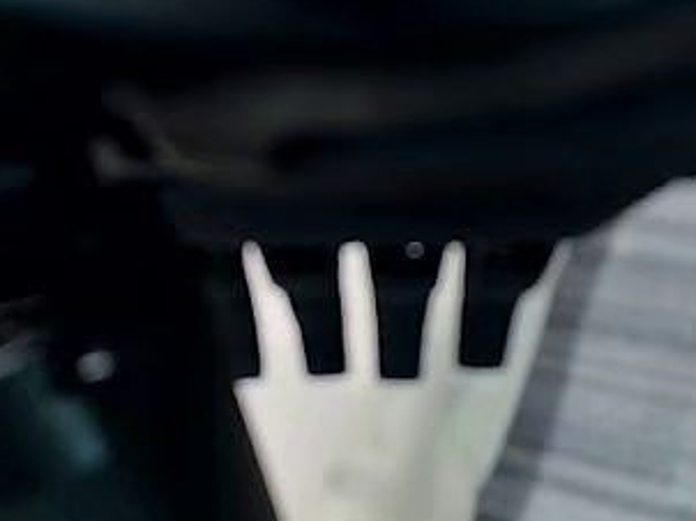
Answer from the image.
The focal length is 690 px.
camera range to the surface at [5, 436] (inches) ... 2.6
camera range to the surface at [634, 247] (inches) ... 27.9
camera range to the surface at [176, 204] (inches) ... 3.0
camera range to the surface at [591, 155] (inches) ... 2.5
